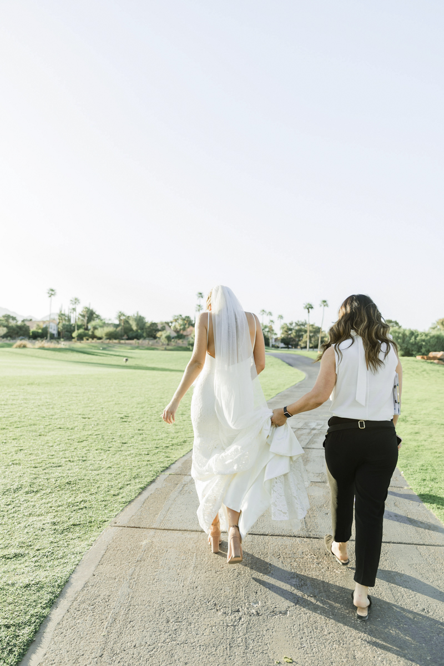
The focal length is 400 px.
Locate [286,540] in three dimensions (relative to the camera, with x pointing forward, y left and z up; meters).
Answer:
(3.19, -0.51, -1.65)

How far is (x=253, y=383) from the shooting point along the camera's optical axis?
10.3 feet

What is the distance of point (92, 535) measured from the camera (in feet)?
10.3

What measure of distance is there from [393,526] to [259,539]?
124 centimetres

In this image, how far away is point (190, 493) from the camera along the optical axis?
4.13 metres

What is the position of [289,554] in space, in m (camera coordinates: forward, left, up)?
(2.98, -0.50, -1.65)

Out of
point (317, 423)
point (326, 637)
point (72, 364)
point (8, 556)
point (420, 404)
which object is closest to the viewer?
point (326, 637)

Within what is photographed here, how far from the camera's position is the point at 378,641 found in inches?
83.6

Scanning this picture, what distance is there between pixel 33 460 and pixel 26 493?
127 centimetres

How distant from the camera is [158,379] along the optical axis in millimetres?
18438

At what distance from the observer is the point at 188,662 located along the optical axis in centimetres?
192

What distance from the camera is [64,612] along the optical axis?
7.38ft

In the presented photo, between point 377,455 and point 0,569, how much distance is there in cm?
254

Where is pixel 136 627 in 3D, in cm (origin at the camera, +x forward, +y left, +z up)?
(214, 46, -157)

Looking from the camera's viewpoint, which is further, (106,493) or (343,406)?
(106,493)

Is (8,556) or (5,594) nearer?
(5,594)

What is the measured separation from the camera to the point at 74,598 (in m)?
2.37

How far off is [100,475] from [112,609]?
250 centimetres

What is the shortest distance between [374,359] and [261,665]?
170cm

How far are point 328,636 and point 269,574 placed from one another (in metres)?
0.62

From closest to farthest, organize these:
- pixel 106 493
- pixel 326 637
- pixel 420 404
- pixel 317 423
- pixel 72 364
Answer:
1. pixel 326 637
2. pixel 106 493
3. pixel 317 423
4. pixel 420 404
5. pixel 72 364

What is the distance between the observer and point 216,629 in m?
2.16

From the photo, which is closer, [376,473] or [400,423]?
[376,473]
